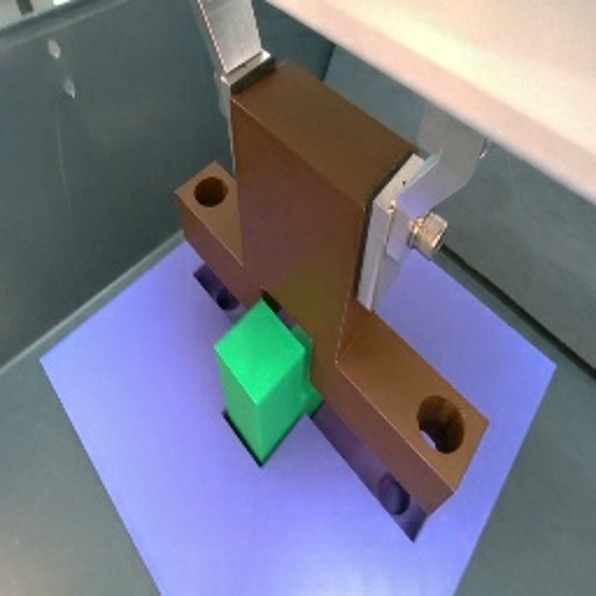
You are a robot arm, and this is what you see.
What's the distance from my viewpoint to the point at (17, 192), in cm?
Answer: Its depth is about 24.9 cm.
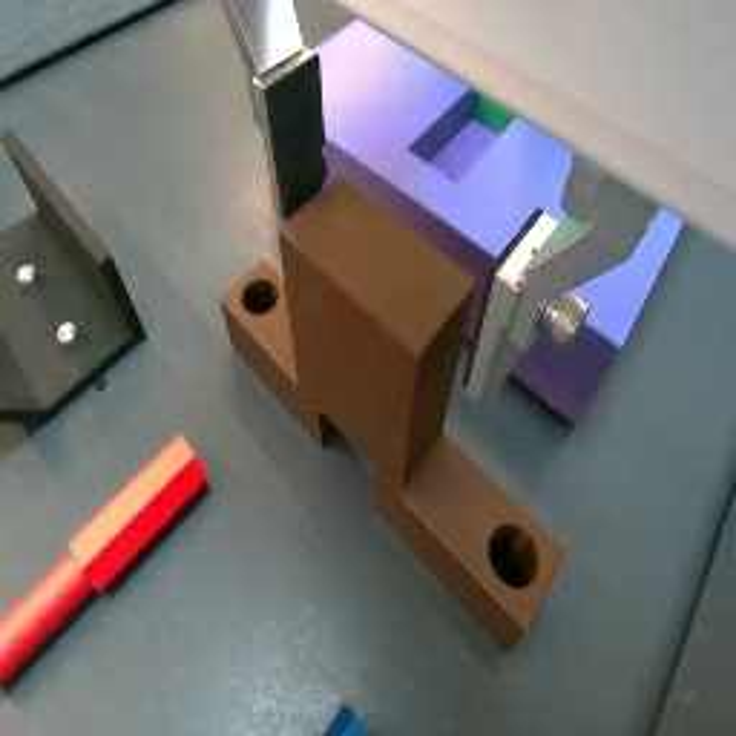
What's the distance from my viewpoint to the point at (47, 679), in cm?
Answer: Its depth is about 17.9 cm.
